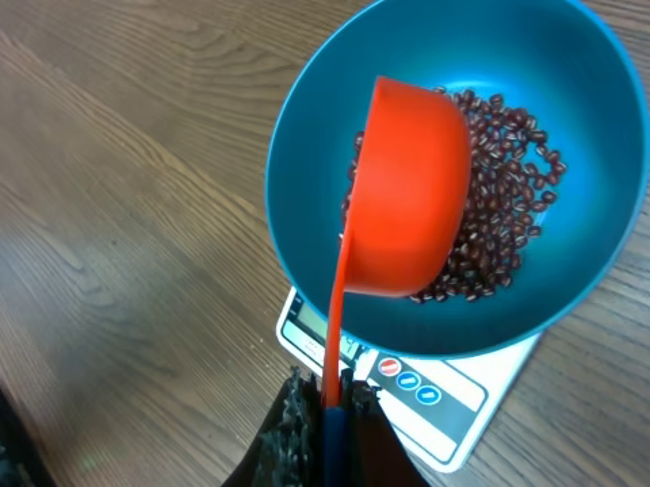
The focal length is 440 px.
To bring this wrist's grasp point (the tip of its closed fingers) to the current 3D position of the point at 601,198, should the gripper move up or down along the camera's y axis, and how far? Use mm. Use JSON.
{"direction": "up", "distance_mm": 54}

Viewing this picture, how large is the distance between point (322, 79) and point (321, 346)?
0.17m

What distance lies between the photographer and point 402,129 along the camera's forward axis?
0.10 metres

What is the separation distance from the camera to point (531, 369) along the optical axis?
0.811 ft

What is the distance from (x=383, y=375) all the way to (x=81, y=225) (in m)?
0.39

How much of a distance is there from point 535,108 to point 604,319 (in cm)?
11.9

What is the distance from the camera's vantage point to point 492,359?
238 millimetres

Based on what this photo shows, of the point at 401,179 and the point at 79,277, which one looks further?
the point at 79,277

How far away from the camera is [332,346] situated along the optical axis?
8.9 cm

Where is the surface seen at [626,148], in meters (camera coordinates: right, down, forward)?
(0.113, -0.036, 0.159)

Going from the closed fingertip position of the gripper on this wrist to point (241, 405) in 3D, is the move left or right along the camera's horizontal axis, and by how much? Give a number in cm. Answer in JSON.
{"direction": "left", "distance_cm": 6.9}

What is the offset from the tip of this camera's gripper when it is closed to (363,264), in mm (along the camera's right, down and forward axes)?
(6, -29, 14)

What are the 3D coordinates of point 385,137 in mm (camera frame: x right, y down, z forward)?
(14, -25, 103)

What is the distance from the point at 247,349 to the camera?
0.36 meters

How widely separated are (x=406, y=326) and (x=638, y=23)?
0.702 ft

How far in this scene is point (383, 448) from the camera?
0.06 m

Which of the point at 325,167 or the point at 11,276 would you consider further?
the point at 11,276

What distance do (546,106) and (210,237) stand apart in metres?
0.28

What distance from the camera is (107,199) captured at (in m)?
0.47

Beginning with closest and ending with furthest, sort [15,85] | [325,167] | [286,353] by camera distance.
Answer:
[325,167], [286,353], [15,85]

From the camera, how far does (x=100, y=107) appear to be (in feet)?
1.64

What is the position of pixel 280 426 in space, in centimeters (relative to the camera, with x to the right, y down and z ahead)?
(-0.7, 2.9, 6.9)

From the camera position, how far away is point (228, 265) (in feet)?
1.23

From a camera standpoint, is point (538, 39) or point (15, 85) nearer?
point (538, 39)

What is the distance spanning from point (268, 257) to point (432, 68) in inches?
7.42

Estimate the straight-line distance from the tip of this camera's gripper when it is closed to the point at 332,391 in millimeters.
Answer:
16

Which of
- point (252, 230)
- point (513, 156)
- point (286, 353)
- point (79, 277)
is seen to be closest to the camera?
point (513, 156)
